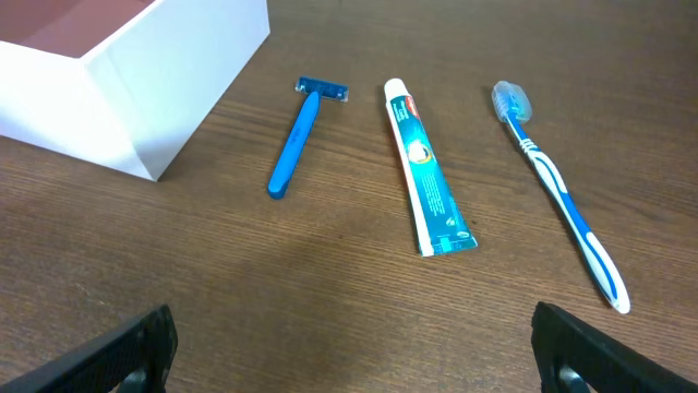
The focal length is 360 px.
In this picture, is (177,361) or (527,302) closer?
(177,361)

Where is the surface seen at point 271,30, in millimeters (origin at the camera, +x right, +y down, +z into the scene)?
(-74, -163, 347)

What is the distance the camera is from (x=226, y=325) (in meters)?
0.187

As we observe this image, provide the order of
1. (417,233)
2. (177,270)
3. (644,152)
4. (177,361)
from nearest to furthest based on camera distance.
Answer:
(177,361) → (177,270) → (417,233) → (644,152)

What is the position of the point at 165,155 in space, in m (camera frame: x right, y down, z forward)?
(-0.121, -0.027, 0.237)

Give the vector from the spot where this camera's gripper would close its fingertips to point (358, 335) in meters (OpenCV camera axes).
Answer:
(0.007, 0.040, 0.093)

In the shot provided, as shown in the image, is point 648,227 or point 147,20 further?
point 648,227

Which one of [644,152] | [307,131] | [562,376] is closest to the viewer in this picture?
[562,376]

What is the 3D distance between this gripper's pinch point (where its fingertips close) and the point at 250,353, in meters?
0.108

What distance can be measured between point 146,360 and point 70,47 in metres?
0.343

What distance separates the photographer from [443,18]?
381mm

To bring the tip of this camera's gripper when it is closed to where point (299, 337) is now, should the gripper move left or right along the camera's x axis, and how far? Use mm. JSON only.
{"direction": "left", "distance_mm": 24}

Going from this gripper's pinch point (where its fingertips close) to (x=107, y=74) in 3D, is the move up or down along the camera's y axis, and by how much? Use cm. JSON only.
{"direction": "up", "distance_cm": 9.4}

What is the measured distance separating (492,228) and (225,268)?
170 mm

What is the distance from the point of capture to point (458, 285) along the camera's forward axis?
20.8 cm

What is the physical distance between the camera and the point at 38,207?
220 mm

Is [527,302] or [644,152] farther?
[644,152]

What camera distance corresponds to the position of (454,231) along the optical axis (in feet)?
0.711

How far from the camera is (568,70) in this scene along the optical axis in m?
0.340

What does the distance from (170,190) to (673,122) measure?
41.1cm

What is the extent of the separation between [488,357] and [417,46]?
282 millimetres

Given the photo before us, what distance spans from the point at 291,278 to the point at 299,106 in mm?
146

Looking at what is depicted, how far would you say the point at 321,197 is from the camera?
23.8 cm

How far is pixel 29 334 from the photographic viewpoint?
17.8 cm

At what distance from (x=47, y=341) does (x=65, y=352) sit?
1.2 centimetres

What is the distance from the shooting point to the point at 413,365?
182mm

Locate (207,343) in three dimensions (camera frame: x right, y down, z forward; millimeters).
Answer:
(-71, 76, 181)
